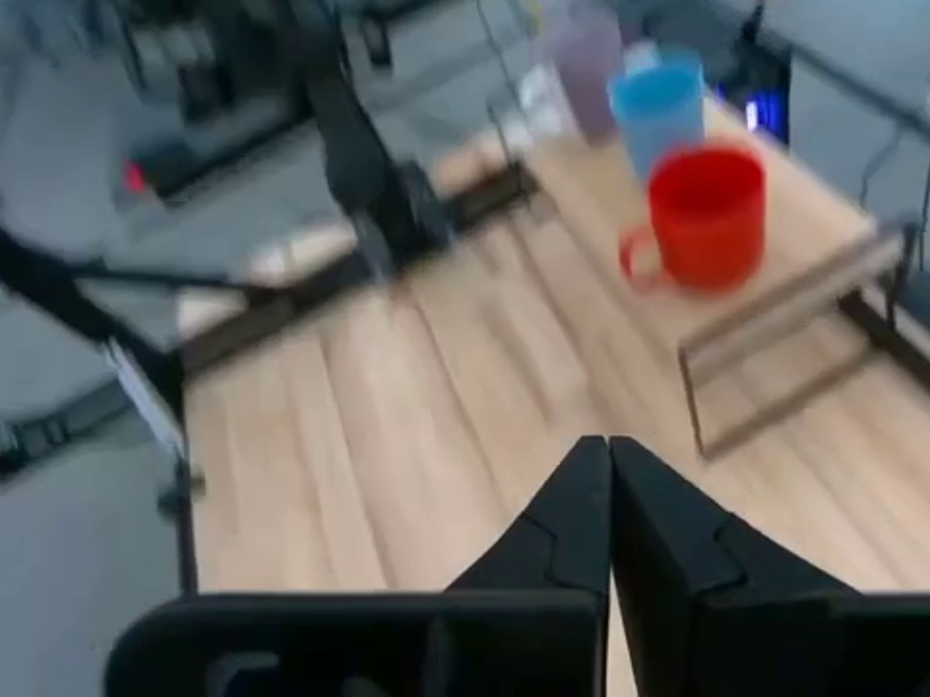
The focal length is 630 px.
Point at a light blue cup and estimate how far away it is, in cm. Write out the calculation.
Location: (657, 90)
Endpoints: (621, 130), (702, 99)
Apparent size = √((702 − 621)² + (130 − 99)²) = 87 px
Physical size ≈ 7.7 cm
Depth = focal length × physical size ÷ apparent size = 630 × 7.7 ÷ 87 = 55.8 cm
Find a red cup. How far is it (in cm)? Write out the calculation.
Location: (704, 231)
Endpoints: (692, 148), (692, 287)
Apparent size = 287 − 148 = 139 px
Physical size ≈ 11.0 cm
Depth = focal length × physical size ÷ apparent size = 630 × 11.0 ÷ 139 = 49.9 cm
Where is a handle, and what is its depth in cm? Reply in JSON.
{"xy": [651, 279], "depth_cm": 56.0}
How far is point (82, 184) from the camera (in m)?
2.688
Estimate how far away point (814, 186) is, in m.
0.576
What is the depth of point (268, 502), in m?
0.717
